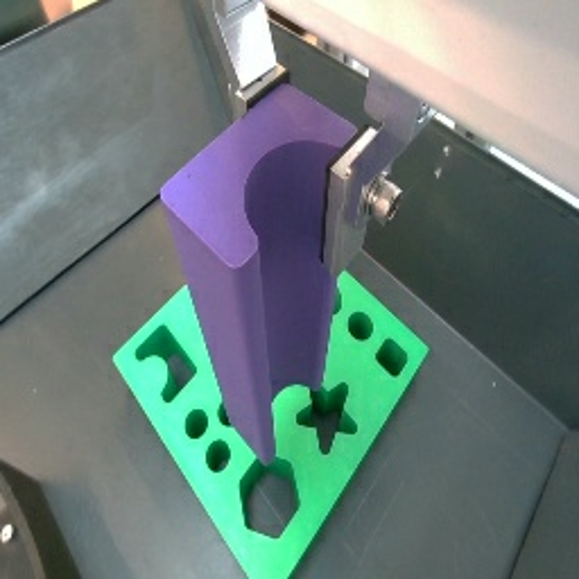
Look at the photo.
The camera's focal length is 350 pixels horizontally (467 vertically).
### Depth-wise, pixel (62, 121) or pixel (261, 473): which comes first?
Pixel (261, 473).

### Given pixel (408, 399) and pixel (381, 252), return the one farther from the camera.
Pixel (381, 252).

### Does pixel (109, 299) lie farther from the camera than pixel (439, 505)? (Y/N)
Y.

